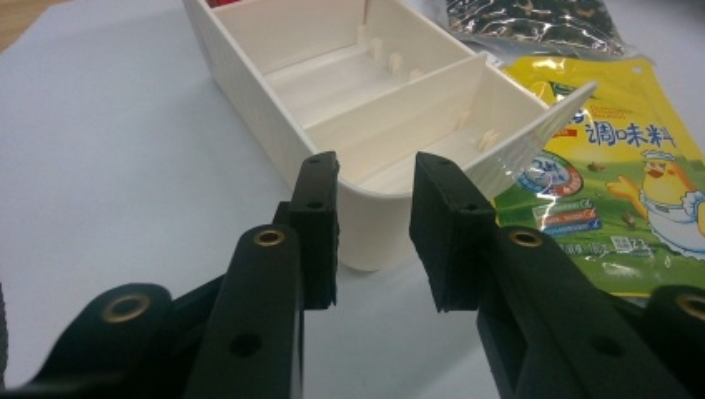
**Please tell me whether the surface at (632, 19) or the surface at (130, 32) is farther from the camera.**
The surface at (632, 19).

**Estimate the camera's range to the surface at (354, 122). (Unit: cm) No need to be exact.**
19 cm.

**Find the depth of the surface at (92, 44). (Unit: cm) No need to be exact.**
30 cm.

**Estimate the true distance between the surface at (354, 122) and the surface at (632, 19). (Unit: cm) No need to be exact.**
37 cm.

